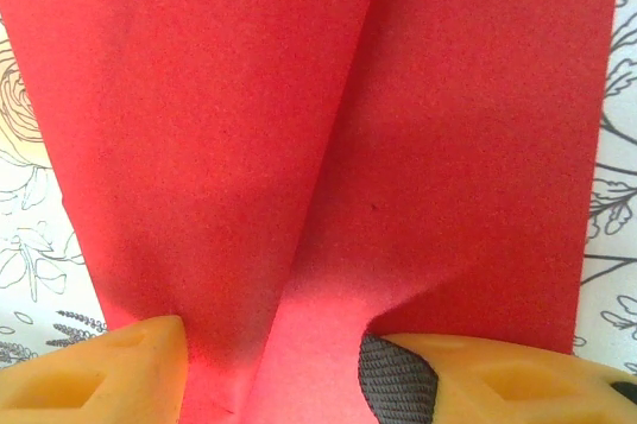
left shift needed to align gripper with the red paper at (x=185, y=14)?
yes
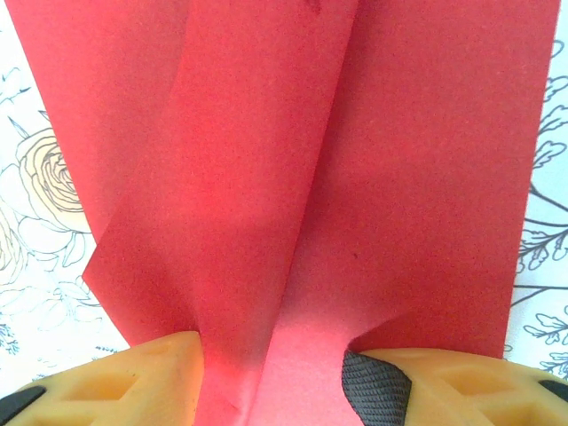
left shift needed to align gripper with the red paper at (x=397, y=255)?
no
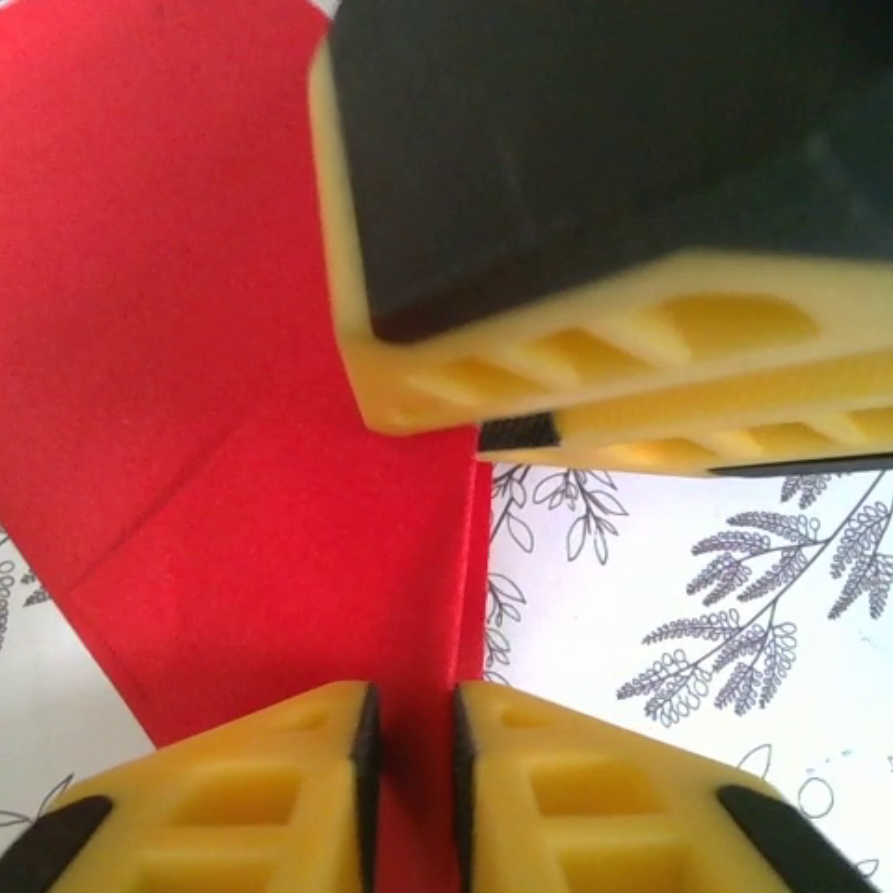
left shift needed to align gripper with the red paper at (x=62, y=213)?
yes
